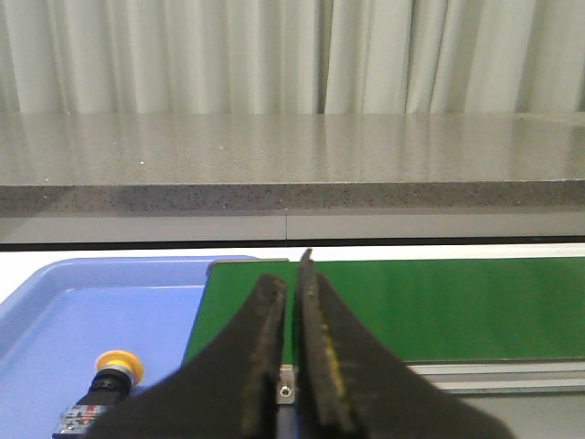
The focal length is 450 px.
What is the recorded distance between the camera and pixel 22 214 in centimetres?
60.6

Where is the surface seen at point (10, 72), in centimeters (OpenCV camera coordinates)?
(-70.8, -31.7, 113.2)

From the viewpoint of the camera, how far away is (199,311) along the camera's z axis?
36.4 cm

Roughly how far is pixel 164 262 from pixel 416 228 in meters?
0.347

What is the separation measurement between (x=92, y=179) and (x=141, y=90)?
579 mm

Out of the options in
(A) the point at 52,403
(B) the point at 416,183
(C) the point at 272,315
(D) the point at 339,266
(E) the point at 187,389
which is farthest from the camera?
(B) the point at 416,183

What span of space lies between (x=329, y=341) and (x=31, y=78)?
1264 mm

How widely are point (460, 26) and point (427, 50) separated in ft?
0.312

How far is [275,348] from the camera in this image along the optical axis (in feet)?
0.274

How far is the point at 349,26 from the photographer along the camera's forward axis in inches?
43.68

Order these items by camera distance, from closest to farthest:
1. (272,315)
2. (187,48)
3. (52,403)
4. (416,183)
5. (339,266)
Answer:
(272,315) → (52,403) → (339,266) → (416,183) → (187,48)

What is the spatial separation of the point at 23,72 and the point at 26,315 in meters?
0.873

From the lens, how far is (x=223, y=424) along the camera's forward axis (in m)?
0.056

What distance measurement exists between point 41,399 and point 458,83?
112.7cm

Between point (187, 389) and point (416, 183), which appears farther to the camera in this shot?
point (416, 183)

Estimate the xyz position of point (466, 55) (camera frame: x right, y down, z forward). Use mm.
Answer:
(441, -366, 1149)

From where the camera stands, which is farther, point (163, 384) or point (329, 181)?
point (329, 181)

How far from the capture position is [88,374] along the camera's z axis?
0.388m

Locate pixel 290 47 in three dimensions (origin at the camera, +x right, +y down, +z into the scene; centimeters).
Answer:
(-0.8, -38.0, 112.5)

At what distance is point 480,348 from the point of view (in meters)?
0.315

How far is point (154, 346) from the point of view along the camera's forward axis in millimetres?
424

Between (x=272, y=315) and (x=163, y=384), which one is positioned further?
(x=272, y=315)

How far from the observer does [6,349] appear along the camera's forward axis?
41.0 cm
